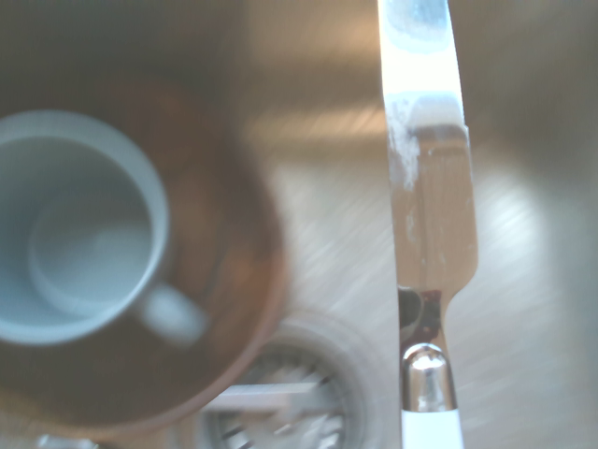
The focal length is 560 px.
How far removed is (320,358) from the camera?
0.949 feet

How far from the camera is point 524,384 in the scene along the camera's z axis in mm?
282

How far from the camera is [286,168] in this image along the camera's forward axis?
0.31m

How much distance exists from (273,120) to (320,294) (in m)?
0.10

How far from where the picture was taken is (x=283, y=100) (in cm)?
30.3

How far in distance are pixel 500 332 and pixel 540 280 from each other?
3.4cm

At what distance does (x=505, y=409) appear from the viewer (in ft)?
0.92

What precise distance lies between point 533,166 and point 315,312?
0.14m

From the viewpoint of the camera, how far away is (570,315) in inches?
11.33

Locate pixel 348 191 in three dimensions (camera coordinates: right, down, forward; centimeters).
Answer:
(2.6, -1.5, 30.7)

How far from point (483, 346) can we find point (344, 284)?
0.248 ft

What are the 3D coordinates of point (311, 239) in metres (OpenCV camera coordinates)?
(0.006, 0.011, 0.303)

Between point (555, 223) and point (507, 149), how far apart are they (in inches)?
1.77

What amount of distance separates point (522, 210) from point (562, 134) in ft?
0.14

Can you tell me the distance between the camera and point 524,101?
11.31 inches

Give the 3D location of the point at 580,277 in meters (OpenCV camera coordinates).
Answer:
(0.141, 0.029, 0.288)

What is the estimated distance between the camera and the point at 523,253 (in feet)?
0.97

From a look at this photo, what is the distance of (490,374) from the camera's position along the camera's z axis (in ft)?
0.93
